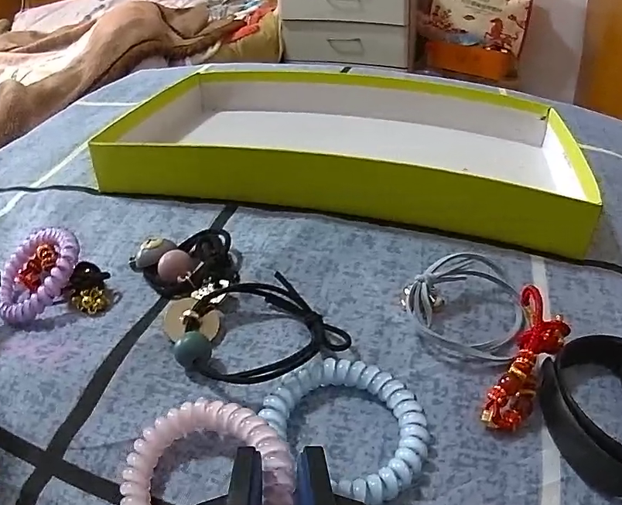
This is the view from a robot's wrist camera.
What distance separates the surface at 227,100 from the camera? 14.7 inches
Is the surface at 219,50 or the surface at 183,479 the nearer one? the surface at 183,479
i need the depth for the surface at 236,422 5.2 inches
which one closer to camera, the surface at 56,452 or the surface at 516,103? the surface at 56,452
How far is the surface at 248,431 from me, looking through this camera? 5.1 inches
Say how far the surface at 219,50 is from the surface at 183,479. 47.6 inches
